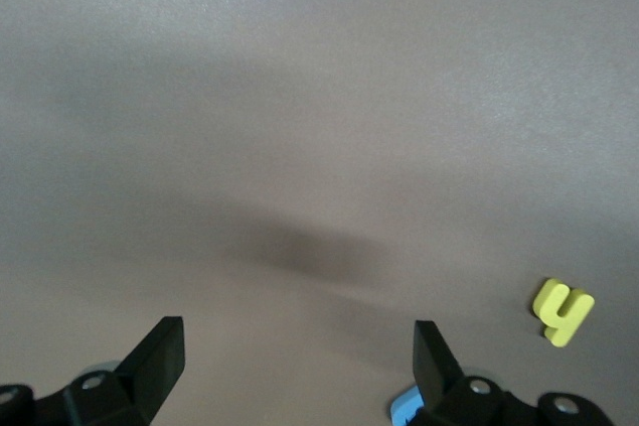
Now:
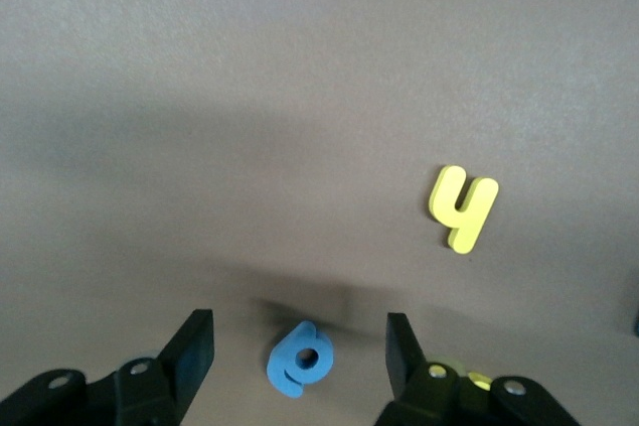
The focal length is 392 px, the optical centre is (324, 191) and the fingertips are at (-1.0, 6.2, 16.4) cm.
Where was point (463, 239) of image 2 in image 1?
[560, 336]
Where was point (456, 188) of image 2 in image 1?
[560, 300]
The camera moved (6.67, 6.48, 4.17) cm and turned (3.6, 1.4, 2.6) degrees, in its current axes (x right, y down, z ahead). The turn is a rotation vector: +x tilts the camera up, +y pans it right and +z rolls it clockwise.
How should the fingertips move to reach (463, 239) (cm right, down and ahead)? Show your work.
Same point in image 1: (560, 336)
Lens distortion: small
With the camera's turn undone = (560, 336) rotated by (-3.6, -1.4, -2.6) degrees = (560, 351)
Disparity in y = 351 − 239 = 112 px
Pixels from centre = 351 − 191 = 160 px
Depth = (focal length × move down − pixels from centre × move ahead) / disparity = (392 × 6.48 − 160 × 4.17) / 112 = (2540.16 − 667.2) / 112 = 1872.96 / 112 = 16.7 cm
Right of the camera = (x − centre x) × depth / focal length = (463 − 324) × 16.7 / 392 = 5.9 cm
Down from the camera = (y − centre y) × depth / focal length = (239 − 191) × 16.7 / 392 = 2.0 cm
From the fingertips = (right, down, depth) − fingertips = (5.9, 2.0, 16.7) − (-1.0, 6.2, 16.4) = (6.9, -4.2, 0.3) cm
Between the fingers? no
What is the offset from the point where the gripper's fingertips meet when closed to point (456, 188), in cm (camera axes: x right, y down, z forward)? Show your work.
Same point in image 1: (560, 300)
Lens distortion: small
With the camera's turn undone = (560, 300) rotated by (-3.6, -1.4, -2.6) degrees = (557, 314)
Disparity in y = 314 − 188 = 126 px
Pixels from centre = 314 − 191 = 123 px
Depth = (focal length × move down − pixels from centre × move ahead) / disparity = (392 × 6.48 − 123 × 4.17) / 126 = (2540.16 − 512.91) / 126 = 2027.25 / 126 = 16.1 cm
Right of the camera = (x − centre x) × depth / focal length = (456 − 324) × 16.1 / 392 = 5.4 cm
Down from the camera = (y − centre y) × depth / focal length = (188 − 191) × 16.1 / 392 = -0.1 cm
From the fingertips = (right, down, depth) − fingertips = (5.4, -0.1, 16.1) − (-1.0, 6.2, 16.4) = (6.4, -6.3, -0.3) cm
Between the fingers? no
